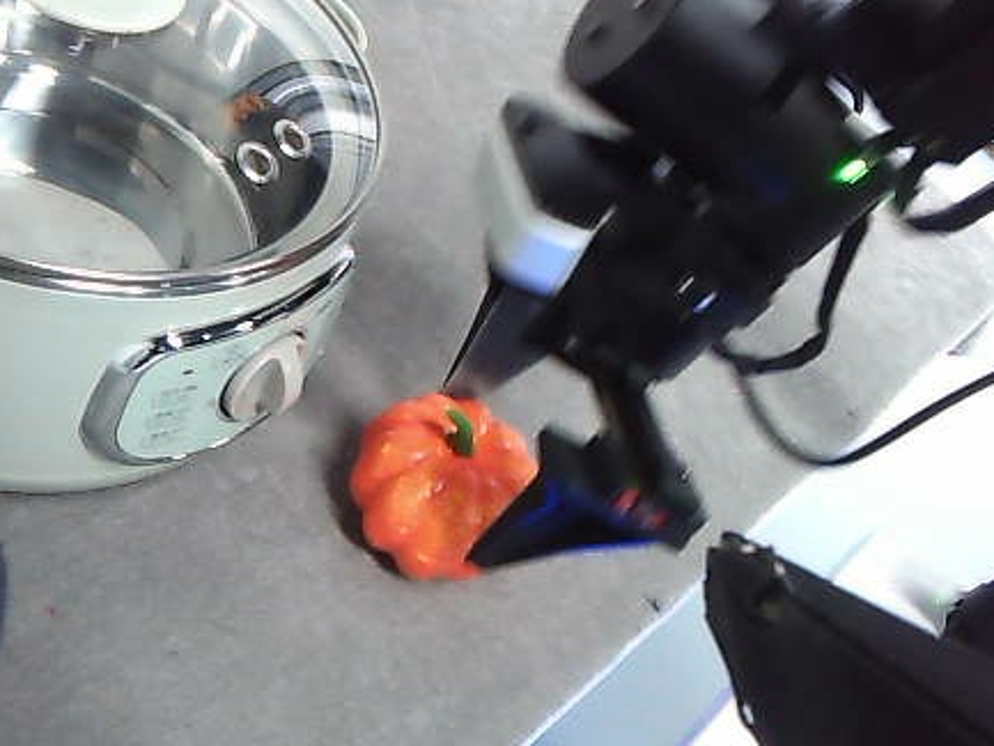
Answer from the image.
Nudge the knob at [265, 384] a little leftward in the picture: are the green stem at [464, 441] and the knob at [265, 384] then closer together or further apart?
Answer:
further apart
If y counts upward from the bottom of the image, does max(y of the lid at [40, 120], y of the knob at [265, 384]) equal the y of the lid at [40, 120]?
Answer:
yes
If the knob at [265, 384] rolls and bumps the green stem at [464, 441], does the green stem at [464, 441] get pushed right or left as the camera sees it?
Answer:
right
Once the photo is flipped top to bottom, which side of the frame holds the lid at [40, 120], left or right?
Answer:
left
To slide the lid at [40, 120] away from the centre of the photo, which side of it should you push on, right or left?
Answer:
right
